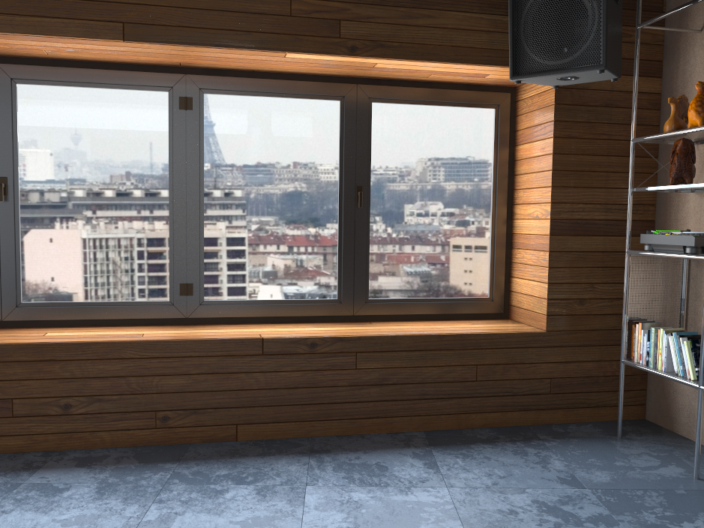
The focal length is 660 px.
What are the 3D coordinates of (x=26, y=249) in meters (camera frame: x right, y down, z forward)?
(-1.74, -0.08, 3.53)

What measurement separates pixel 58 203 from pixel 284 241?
1.23m

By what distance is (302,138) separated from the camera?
3.82 meters

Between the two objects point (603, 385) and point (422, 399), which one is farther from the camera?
point (603, 385)

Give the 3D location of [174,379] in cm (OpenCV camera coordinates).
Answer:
(-88, 57, 328)

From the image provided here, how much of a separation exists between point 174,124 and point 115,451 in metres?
1.74

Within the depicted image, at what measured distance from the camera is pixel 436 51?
3467 millimetres

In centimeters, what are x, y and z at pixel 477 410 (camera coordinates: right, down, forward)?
(69, 81, 365)

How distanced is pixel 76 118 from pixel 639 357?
3209 mm

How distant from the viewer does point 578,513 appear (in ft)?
8.55

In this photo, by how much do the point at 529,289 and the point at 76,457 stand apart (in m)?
2.58

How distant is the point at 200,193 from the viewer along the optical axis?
3.70 m

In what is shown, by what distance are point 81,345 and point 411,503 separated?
1719mm

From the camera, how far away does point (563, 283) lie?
372cm

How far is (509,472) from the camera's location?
301 centimetres

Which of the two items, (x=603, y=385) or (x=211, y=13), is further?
(x=603, y=385)

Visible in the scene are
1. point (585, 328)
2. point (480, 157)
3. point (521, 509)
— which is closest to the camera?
point (521, 509)

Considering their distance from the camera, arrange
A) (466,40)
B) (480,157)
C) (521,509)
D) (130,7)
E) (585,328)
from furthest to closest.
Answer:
1. (480,157)
2. (585,328)
3. (466,40)
4. (130,7)
5. (521,509)

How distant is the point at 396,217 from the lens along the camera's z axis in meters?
3.97

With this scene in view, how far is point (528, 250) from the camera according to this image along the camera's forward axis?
12.9 feet

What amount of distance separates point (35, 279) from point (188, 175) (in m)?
0.99

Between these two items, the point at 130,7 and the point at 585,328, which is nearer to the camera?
the point at 130,7

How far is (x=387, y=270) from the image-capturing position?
3980 mm
